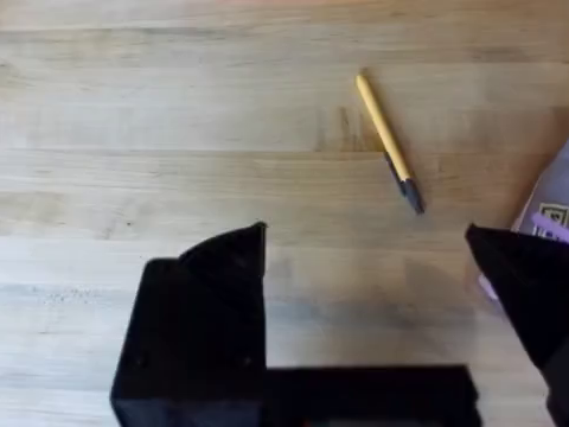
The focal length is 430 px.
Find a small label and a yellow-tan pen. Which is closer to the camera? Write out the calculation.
Small label: at (552, 211), depth ≈ 34.1 cm
Yellow-tan pen: at (400, 171), depth ≈ 39.5 cm
Compare the depths: 34.1 < 39.5
Closer to the camera: small label
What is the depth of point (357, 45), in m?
0.438
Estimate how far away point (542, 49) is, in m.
0.420
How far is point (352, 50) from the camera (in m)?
0.438
